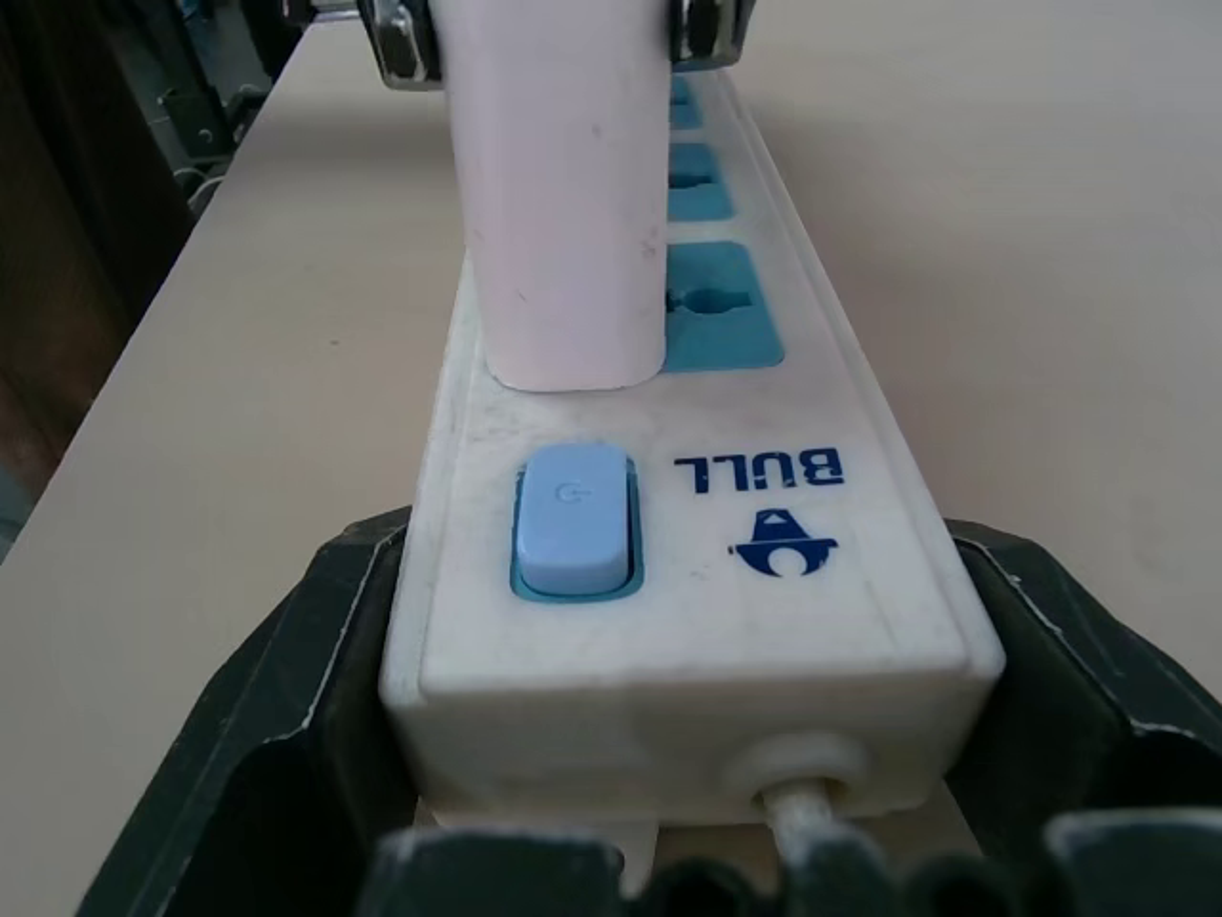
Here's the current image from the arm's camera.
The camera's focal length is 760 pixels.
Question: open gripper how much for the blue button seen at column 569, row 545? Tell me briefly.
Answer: Around 11 millimeters across.

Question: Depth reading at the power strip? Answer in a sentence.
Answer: Its depth is about 66 millimeters.

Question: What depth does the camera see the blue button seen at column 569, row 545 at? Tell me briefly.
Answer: 70 millimeters from the camera.

